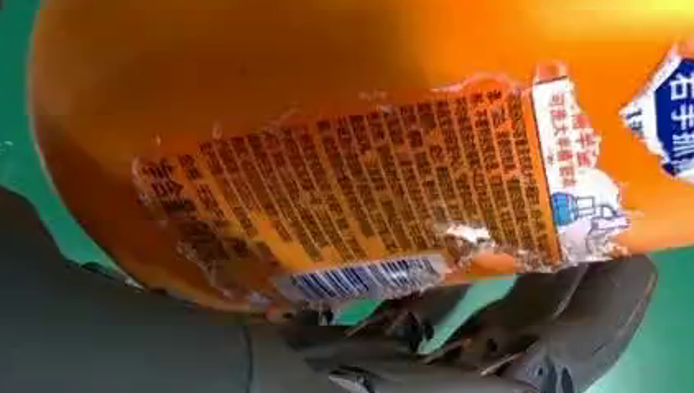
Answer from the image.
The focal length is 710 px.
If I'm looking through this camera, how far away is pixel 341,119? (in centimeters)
11.3 centimeters
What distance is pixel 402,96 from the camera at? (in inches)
4.3 inches
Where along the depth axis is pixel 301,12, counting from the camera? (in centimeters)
11.1 centimeters
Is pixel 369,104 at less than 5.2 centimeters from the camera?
no
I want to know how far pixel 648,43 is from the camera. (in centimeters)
9.9 centimeters
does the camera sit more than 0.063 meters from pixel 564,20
yes
